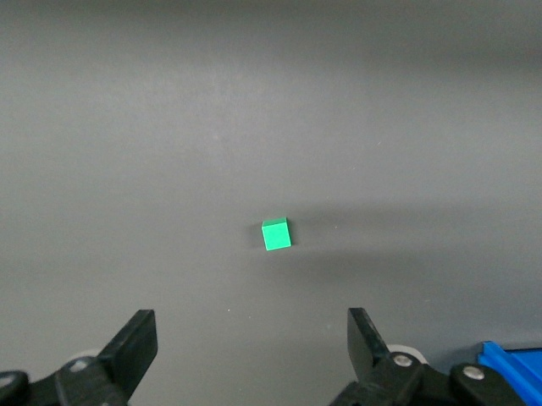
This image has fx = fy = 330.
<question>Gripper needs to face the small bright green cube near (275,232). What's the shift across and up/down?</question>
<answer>Right by 13 mm; up by 1 mm</answer>
